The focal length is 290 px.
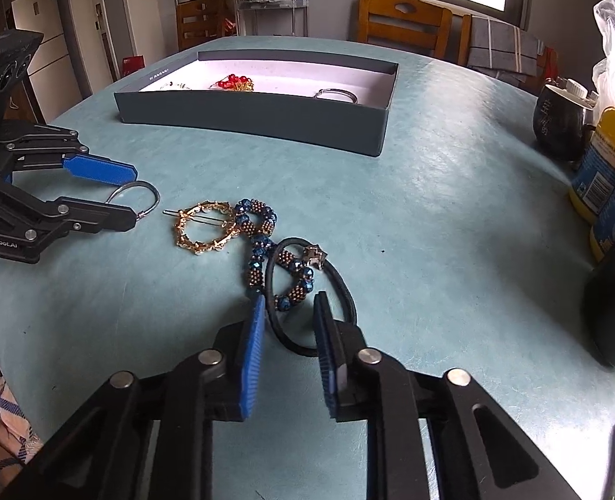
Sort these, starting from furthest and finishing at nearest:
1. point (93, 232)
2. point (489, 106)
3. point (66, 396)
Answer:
1. point (489, 106)
2. point (93, 232)
3. point (66, 396)

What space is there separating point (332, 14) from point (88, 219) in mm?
1459

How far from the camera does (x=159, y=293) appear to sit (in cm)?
13.5

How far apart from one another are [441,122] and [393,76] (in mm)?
85

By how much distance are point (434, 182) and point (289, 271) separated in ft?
0.428

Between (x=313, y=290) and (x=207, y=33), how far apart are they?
1.841 m

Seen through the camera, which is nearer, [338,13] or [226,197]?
[226,197]

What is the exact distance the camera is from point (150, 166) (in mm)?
207

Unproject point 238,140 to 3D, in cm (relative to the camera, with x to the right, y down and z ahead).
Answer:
(-5.8, -9.3, 22.9)

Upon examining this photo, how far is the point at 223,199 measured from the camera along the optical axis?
180 mm

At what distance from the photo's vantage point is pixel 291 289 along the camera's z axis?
13.6cm

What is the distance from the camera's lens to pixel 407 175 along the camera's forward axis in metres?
0.201

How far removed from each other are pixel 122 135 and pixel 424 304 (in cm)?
31.9

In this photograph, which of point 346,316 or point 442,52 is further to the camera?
point 442,52

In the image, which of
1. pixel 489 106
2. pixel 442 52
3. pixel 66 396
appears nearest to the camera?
pixel 66 396

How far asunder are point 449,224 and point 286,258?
10.6 cm

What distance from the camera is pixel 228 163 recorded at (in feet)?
0.680

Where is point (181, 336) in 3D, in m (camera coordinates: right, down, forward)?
(-0.057, 0.041, 0.121)

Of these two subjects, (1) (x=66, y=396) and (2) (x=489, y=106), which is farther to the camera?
(2) (x=489, y=106)

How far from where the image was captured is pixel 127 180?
0.186 m

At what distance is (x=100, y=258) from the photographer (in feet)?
0.478

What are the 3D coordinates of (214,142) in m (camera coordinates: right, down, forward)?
(-0.079, -0.092, 0.228)

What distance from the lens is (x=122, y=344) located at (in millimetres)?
115
